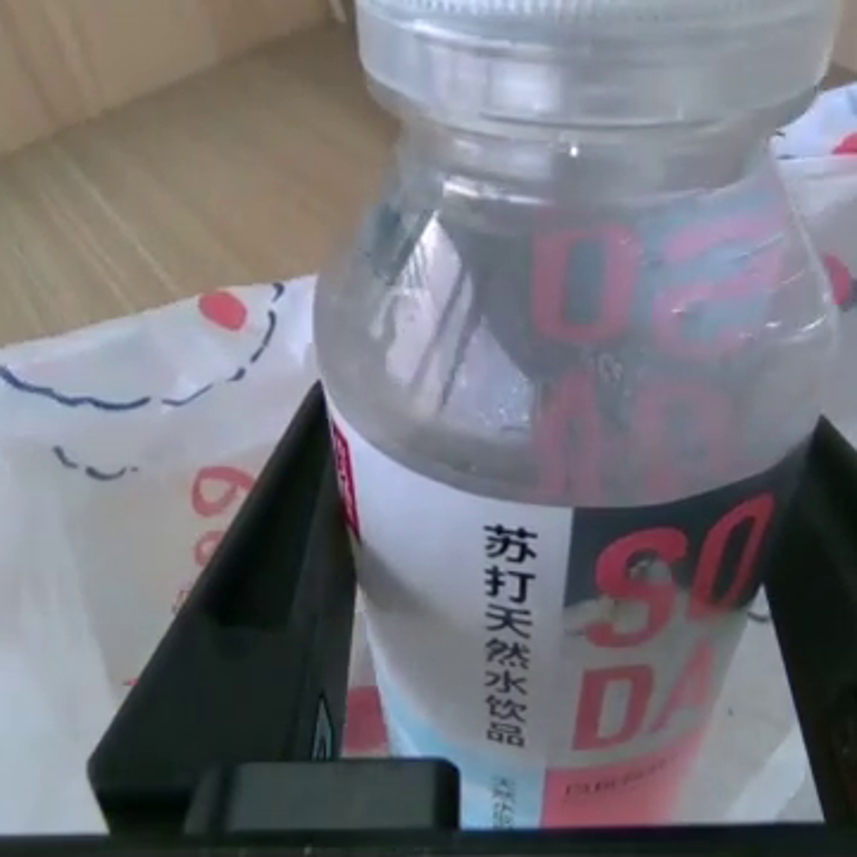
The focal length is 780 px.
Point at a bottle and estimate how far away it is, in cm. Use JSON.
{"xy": [579, 308], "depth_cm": 7.2}
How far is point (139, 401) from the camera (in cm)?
16.6
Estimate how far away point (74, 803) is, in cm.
15.6
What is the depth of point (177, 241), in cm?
36.0
